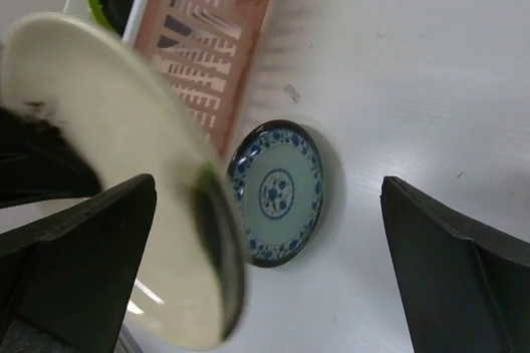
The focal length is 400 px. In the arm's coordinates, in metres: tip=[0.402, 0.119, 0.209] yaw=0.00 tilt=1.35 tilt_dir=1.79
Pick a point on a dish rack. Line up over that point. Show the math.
Dish rack: pixel (196, 28)
Going straight down, the gripper lands at: (266, 184)
Error right in the image ≈ -0.208 m
Error up in the image ≈ 0.227 m
Image right, in the arm's axes = (cos(yaw), sin(yaw)) = (cos(0.00), sin(0.00)) = (1.000, 0.000)
Image up, in the arm's axes = (-sin(yaw), cos(yaw)) = (0.000, 1.000)
Move = error right × image right + error up × image up = -0.208 × (1.000, 0.000) + 0.227 × (0.000, 1.000) = (-0.208, 0.227) m
Target = tip + move = (0.402, 0.119) + (-0.208, 0.227) = (0.194, 0.346) m
Length of the move = √((-0.208)² + 0.227²) = 0.308 m
Lined up already (within 0.02 m)? 0.308 ≥ 0.02, so no
